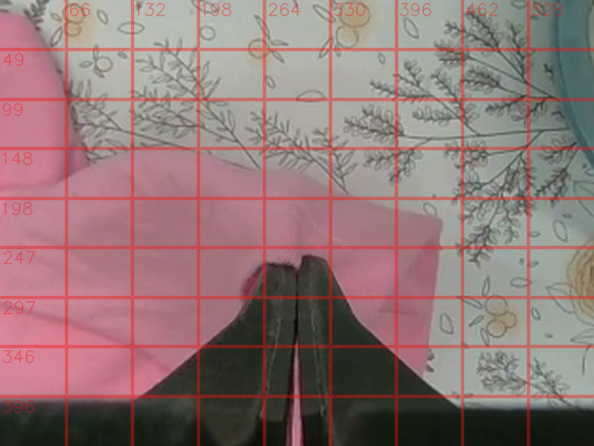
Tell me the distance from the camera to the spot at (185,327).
303 mm
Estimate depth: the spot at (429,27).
308 mm
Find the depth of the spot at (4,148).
308 mm
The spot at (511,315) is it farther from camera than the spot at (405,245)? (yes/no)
Yes
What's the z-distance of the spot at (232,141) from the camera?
312 mm
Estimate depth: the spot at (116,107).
310 mm
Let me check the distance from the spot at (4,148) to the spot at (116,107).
49 mm
